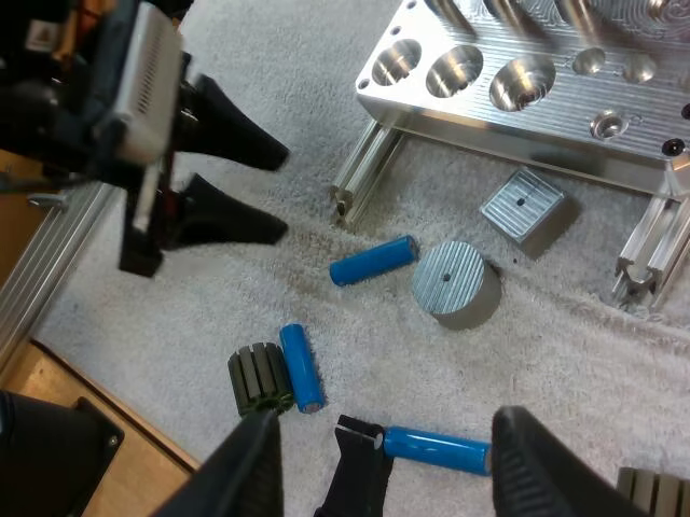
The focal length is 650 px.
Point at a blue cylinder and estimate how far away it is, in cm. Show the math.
Location: (401, 252)
Edges: (331, 277), (418, 245)
Size in pixels = √((418 − 331)² + (277 − 245)²) = 93 px
True size ≈ 6.7 cm
Depth = focal length × true size / size in pixels = 650 × 6.7 / 93 = 46.8 cm
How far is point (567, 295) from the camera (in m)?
0.39
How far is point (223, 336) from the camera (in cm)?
53.1
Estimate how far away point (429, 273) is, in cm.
41.5
